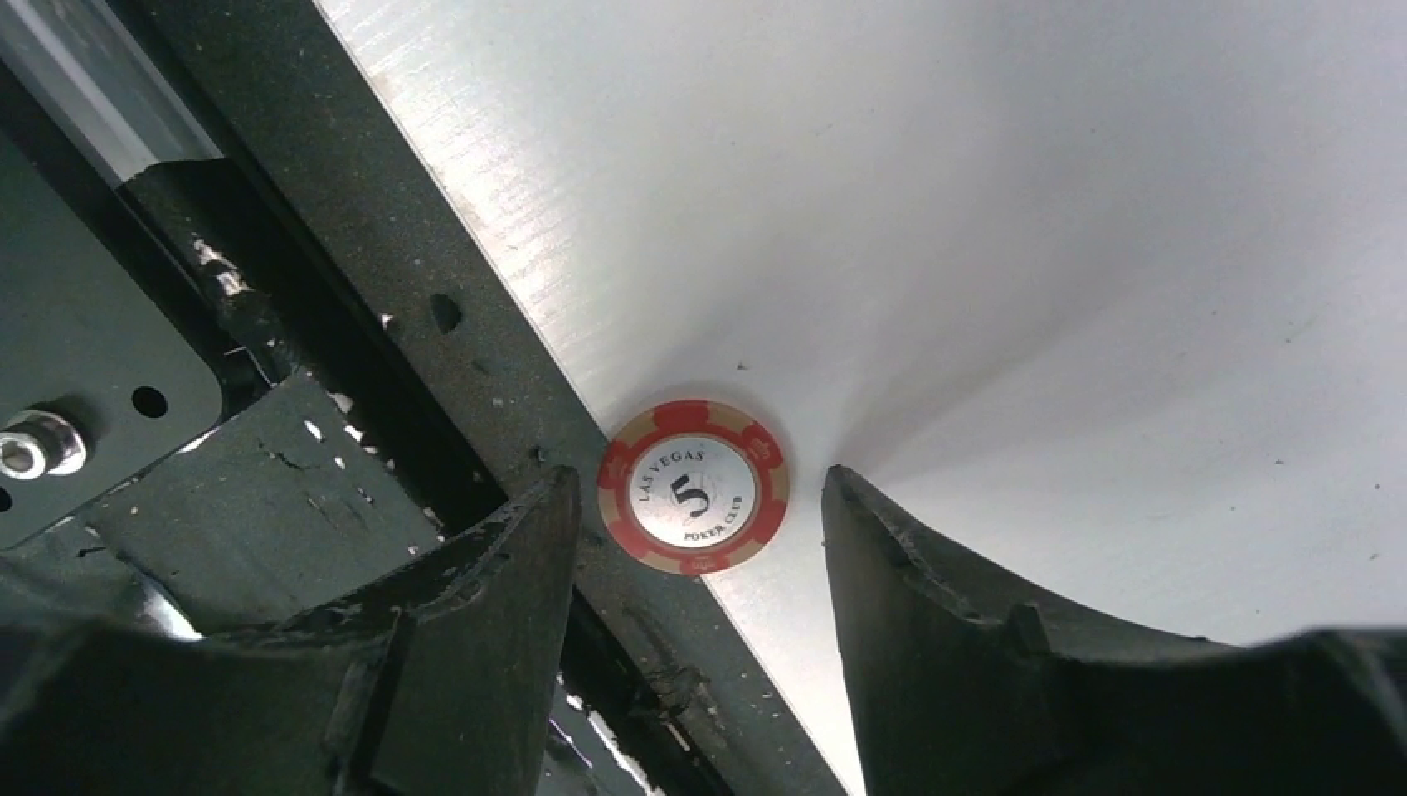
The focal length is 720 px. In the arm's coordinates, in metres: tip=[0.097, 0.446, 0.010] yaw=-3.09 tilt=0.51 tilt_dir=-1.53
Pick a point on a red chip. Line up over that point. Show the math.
Red chip: at (691, 480)
Spot straight below the gripper: (702, 479)
Error right in the image ≈ -0.003 m
Error up in the image ≈ 0.000 m
Image right, in the arm's axes = (cos(yaw), sin(yaw)) = (cos(-3.09), sin(-3.09)) = (-0.999, -0.052)
Image up, in the arm's axes = (-sin(yaw), cos(yaw)) = (0.052, -0.999)
Move = error right * image right + error up * image up = -0.003 * (-0.999, -0.052) + 0.000 * (0.052, -0.999) = (0.003, 0.000) m
New position = tip + move = (0.097, 0.446) + (0.003, 0.000) = (0.100, 0.446) m
Distance to move = sqrt(0.003^2 + 0.000^2) = 0.003 m
Lined up already (within 0.02 m)? 0.003 < 0.02, so yes
